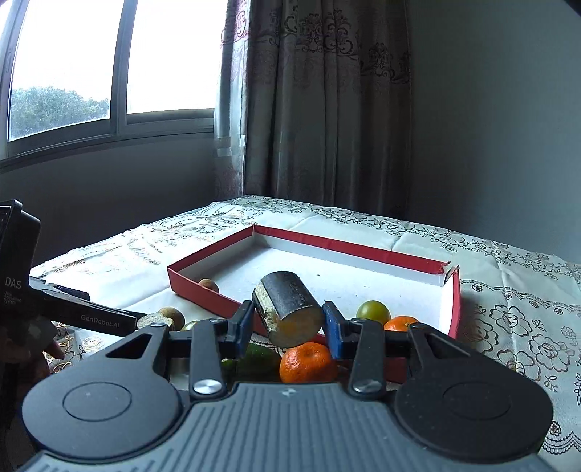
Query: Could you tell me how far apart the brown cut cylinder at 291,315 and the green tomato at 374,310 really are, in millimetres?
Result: Around 151 millimetres.
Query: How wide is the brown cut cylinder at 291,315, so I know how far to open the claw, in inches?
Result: Best guess: 1.1 inches.
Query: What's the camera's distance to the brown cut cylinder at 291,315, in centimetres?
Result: It's roughly 12.0 centimetres from the lens.
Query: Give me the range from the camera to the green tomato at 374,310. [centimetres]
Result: About 24.4 centimetres from the camera.
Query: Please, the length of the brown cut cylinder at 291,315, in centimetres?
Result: Somewhere around 3.9 centimetres.
